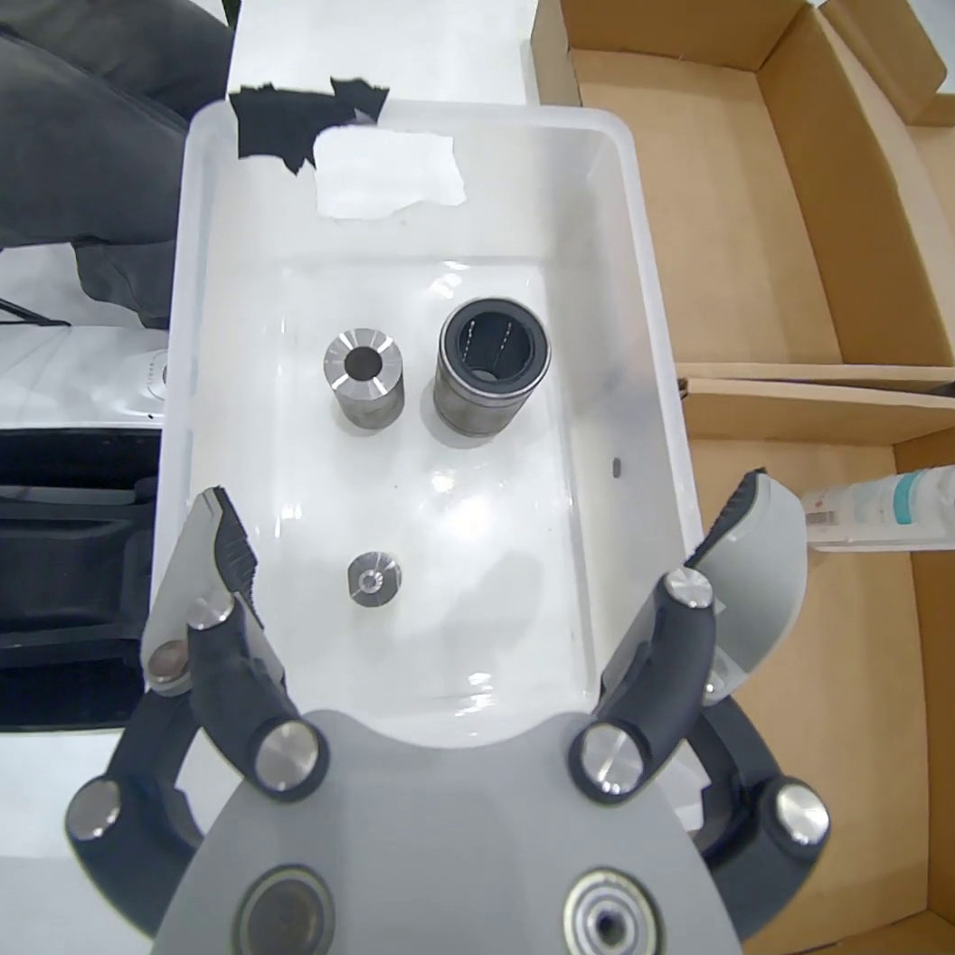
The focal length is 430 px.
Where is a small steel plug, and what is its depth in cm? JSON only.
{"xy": [375, 580], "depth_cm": 19.4}
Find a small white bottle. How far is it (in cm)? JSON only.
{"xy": [926, 508], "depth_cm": 18.5}
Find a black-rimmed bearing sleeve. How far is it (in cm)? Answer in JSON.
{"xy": [490, 364], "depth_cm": 23.6}
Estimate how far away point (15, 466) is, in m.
0.496
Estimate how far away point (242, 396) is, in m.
0.246
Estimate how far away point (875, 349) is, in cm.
27.0
